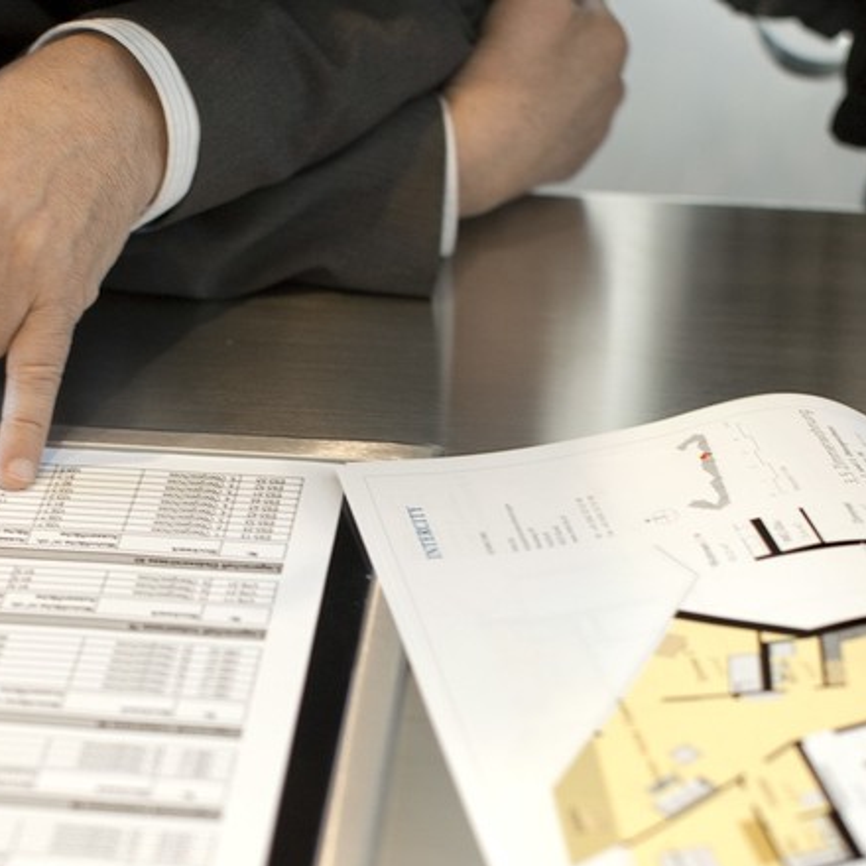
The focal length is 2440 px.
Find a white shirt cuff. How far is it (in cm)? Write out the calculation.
Position in the image: (166, 95)
Endpoints: (109, 18), (191, 185)
Apparent span = √((191 − 109)² + (185 − 18)²) = 186 px
True span ≈ 7.0 cm
Distance = focal length × true span ÷ apparent span = 2440 × 7.0 ÷ 186 = 91.8 cm
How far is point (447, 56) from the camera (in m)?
1.012
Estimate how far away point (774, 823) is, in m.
0.736
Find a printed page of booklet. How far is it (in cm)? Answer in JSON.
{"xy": [760, 717], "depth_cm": 76.7}
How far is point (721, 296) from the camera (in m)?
1.007
